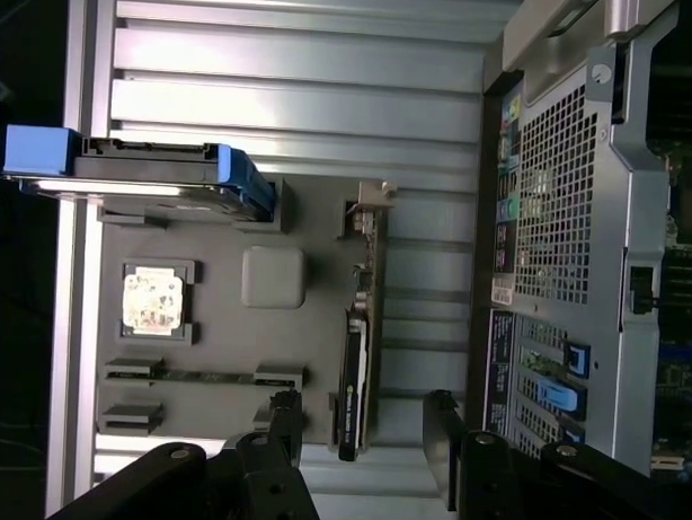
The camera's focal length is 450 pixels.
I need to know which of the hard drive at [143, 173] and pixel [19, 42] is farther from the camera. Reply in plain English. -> Depth comparison of the hard drive at [143, 173] and pixel [19, 42]: the farther is pixel [19, 42].
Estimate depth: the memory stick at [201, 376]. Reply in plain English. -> Looking through the camera, the memory stick at [201, 376] is about 13.0 in away.
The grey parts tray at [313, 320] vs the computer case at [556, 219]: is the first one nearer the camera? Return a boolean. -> False
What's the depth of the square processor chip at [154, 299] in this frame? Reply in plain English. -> The square processor chip at [154, 299] lies at roughly 12.9 in from the camera.
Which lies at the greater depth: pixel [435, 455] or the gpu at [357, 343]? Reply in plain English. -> Of pixel [435, 455] and the gpu at [357, 343], the more distant from the viewpoint is the gpu at [357, 343].
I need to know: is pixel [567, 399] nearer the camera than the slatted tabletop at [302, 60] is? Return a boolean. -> True
